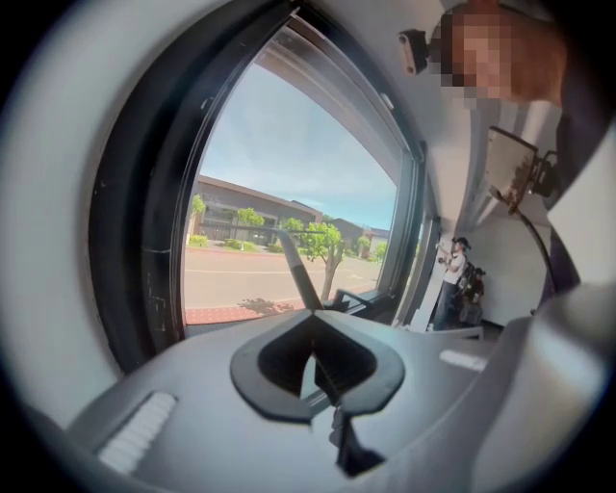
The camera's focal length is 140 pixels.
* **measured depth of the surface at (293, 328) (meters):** 0.081
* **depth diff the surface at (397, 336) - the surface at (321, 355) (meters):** -0.024
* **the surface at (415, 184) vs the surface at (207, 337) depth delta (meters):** 0.515
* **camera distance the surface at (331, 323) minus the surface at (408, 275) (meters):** -0.538
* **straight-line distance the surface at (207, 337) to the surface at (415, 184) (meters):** 0.831
